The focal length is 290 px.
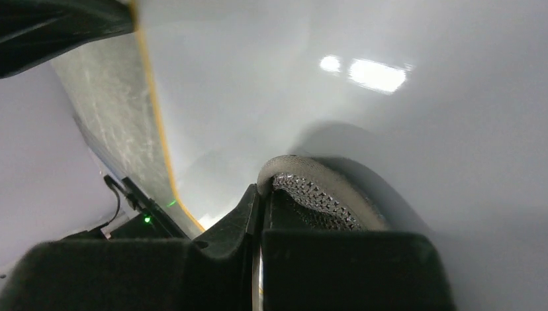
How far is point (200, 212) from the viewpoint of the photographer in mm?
282

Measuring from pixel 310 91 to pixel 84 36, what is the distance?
0.14 metres

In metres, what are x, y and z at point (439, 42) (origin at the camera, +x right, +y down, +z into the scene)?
(0.041, -0.028, 0.069)

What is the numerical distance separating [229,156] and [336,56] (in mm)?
104

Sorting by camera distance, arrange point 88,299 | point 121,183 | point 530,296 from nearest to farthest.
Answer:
point 88,299 < point 530,296 < point 121,183

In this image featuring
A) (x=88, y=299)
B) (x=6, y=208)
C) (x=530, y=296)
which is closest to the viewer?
(x=88, y=299)

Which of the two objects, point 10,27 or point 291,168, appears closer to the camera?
point 291,168

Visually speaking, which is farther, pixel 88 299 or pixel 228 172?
pixel 228 172

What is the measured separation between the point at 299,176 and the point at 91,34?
0.15m

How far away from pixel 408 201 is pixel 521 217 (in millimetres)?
32

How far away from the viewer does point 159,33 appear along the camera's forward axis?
6.53 inches

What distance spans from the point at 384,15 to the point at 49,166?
693 mm

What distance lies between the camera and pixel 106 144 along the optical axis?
1.509ft

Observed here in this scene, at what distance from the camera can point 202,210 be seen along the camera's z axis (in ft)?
0.90

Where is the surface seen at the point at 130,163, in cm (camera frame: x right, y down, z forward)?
(-20.1, 1.1, 40.4)

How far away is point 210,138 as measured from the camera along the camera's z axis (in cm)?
18.5

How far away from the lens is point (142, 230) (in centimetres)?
40.8

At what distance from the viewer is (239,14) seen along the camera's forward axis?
11.2cm

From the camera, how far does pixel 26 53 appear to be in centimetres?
15.2

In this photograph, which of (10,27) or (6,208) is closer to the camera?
(10,27)

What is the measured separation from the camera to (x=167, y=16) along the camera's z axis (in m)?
0.15

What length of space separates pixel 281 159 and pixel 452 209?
65 mm

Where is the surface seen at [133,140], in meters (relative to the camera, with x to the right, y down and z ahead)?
(-0.162, -0.017, 0.332)
